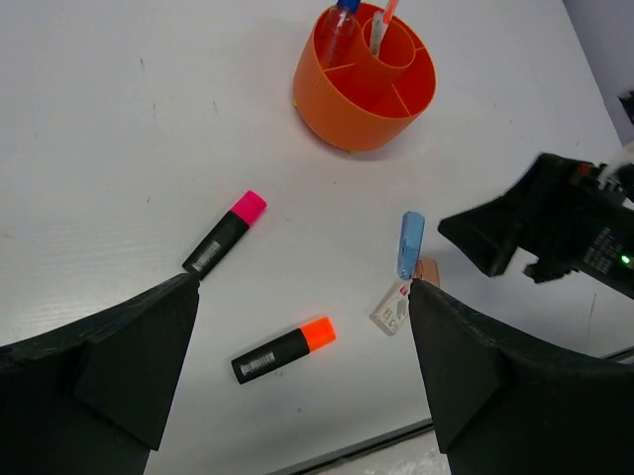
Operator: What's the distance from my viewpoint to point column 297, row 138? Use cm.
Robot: approx. 45.5 centimeters
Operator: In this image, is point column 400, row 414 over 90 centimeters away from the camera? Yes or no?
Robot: no
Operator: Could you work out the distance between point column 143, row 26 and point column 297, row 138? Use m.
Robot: approx. 0.207 meters
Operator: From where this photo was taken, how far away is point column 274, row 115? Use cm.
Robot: approx. 45.3 centimeters
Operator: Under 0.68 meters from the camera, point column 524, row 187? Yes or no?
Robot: yes
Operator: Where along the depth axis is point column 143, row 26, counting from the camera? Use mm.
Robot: approx. 423 millimeters
